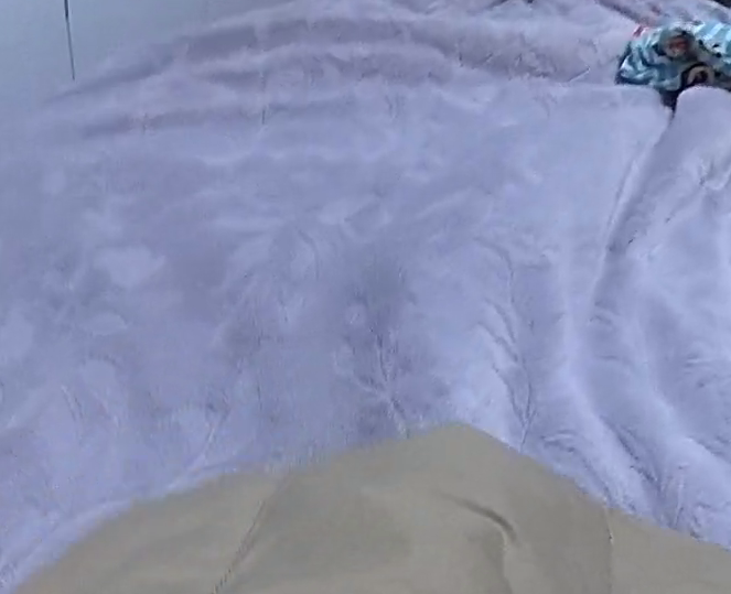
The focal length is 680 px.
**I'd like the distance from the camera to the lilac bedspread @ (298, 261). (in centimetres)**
31.3 cm

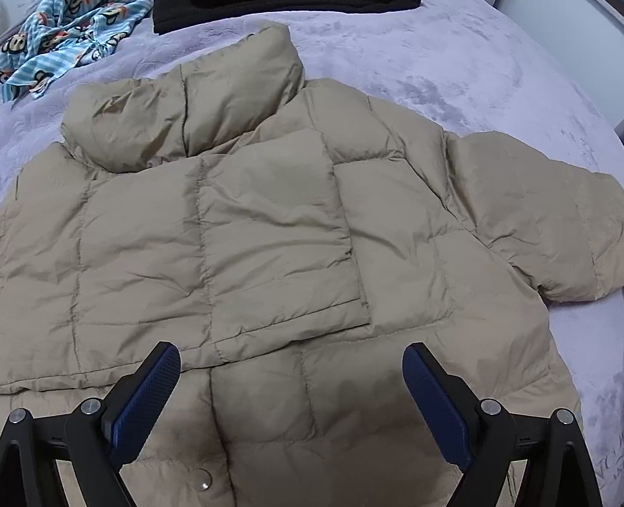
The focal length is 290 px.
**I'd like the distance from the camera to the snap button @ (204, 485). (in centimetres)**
12.7 cm

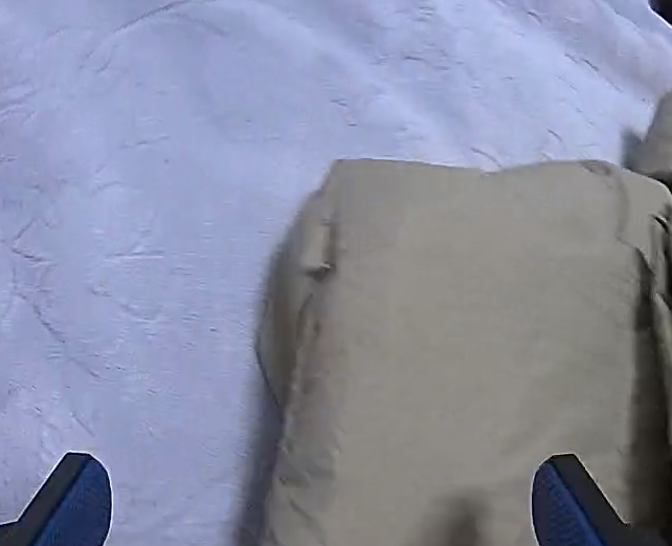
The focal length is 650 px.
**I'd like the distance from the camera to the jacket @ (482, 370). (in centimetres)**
17.0 cm

